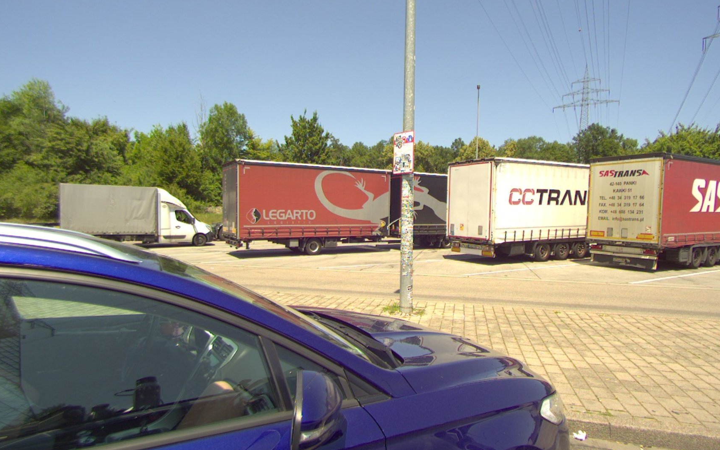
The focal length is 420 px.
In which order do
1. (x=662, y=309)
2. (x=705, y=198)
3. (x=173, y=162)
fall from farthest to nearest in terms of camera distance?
(x=173, y=162)
(x=705, y=198)
(x=662, y=309)

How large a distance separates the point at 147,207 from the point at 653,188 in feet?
73.5

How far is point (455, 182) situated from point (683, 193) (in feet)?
26.4

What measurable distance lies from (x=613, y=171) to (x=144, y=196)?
21602 mm

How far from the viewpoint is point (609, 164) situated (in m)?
15.7

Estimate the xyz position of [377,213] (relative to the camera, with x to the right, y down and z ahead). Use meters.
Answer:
(0.88, -0.56, 20.92)

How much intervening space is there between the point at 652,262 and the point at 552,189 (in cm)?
464

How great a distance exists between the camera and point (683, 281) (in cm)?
1231

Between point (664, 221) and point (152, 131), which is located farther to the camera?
point (152, 131)

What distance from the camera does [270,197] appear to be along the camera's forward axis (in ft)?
58.9

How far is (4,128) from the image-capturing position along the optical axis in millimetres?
41592

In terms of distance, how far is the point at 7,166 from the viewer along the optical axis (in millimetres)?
41422

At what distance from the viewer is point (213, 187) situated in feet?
131

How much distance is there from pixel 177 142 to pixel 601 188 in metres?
33.7

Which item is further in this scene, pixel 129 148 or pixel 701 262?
pixel 129 148

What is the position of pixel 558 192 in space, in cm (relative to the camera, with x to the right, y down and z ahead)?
(848, -132, 1801)

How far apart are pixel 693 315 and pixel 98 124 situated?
50908 mm

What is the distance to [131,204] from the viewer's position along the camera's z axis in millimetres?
21402

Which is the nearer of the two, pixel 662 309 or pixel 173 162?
pixel 662 309

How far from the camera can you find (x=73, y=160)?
3559cm

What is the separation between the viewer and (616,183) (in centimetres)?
1554

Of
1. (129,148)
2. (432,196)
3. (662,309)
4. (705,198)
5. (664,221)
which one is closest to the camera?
(662,309)

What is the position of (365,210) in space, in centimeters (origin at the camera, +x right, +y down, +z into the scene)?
(26, -70, 2053)
